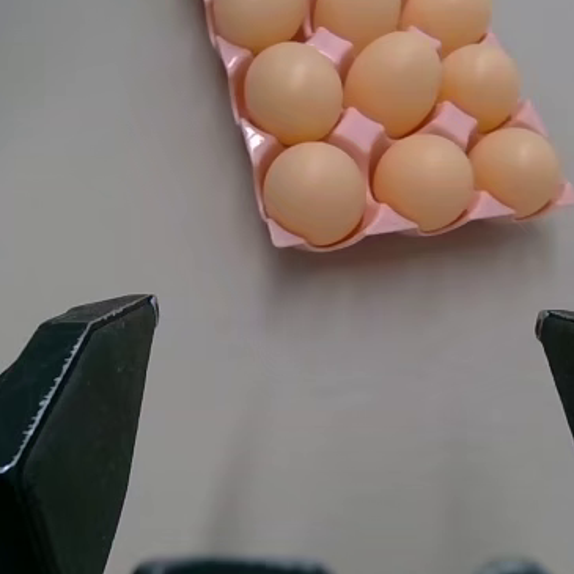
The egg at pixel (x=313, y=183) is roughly 37 millimetres across.
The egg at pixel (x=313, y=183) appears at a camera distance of 222 millimetres.
